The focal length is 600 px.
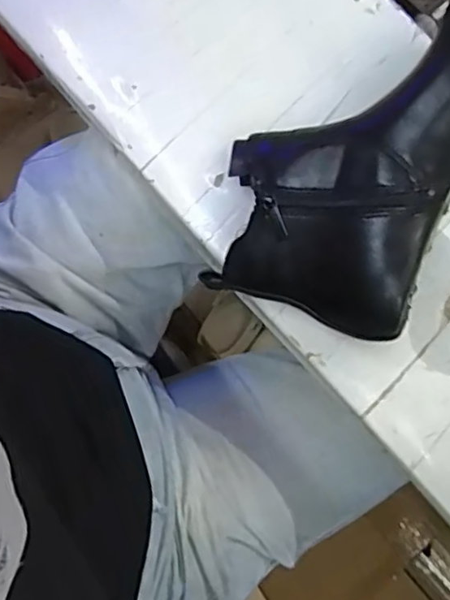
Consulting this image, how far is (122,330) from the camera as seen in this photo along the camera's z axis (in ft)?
1.792

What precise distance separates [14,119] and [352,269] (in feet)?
3.532

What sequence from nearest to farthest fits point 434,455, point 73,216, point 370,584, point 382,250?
point 382,250 → point 434,455 → point 73,216 → point 370,584

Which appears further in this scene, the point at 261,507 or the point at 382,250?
the point at 261,507

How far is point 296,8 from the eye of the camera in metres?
0.430

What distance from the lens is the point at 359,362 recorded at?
1.391ft

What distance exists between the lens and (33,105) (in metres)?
1.236

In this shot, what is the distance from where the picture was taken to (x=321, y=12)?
428 mm

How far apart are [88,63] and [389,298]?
279mm

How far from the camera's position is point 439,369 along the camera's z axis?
419 millimetres

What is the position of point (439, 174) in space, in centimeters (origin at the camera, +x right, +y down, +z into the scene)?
(13.4, -7.8, 35.9)

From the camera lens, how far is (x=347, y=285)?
1.220 feet

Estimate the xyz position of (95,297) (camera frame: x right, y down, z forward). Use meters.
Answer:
(-0.107, -0.005, 0.523)

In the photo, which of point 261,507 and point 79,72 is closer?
point 79,72

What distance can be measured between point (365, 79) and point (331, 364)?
0.211 m

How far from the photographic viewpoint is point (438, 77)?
353 mm

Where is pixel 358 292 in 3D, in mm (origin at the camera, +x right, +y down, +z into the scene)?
(82, -5, 369)

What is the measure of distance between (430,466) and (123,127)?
32.1 cm

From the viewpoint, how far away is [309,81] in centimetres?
43.0

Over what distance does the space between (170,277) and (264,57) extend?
21.8cm

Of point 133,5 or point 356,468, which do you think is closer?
point 133,5

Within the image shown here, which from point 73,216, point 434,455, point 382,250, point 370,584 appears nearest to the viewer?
point 382,250

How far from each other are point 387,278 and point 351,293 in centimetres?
2.5
